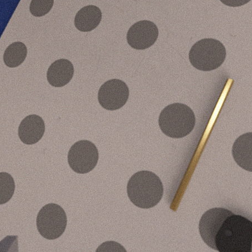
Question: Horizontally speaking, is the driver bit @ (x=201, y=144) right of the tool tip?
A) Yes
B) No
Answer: A) Yes

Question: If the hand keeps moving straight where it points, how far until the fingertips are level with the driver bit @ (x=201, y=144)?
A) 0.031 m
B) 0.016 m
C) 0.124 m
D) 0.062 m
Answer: D) 0.062 m

